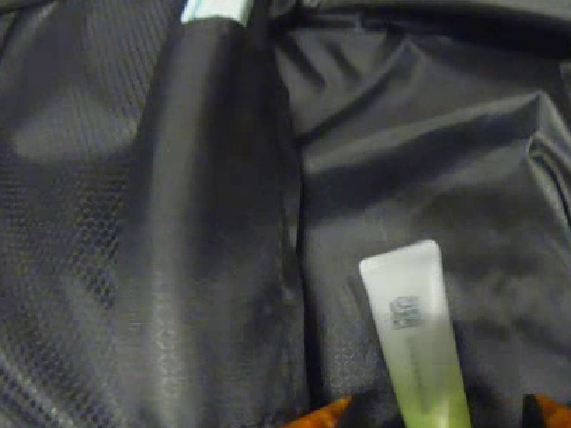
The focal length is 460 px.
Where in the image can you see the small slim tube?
(421, 345)

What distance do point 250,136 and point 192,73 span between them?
0.033 m

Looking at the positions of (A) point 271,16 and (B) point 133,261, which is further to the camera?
(A) point 271,16

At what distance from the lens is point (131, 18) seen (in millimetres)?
182

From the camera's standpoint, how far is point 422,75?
0.221 meters

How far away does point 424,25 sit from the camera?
22.0 cm

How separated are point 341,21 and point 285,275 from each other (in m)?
0.161

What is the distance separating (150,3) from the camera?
0.183 metres

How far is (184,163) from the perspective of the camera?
13.5 cm

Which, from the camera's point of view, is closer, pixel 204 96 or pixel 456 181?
pixel 204 96

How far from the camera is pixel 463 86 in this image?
8.59 inches

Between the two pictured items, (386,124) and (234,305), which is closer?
(234,305)

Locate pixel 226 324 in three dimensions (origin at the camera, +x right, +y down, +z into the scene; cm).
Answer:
(-1.9, 3.6, 12.9)

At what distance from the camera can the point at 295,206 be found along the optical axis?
18.7 centimetres

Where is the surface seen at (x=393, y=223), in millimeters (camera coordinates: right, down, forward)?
(49, 5, 199)

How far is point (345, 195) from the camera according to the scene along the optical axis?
20.1 cm

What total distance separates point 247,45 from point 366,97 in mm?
78

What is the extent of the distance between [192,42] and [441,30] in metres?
0.145
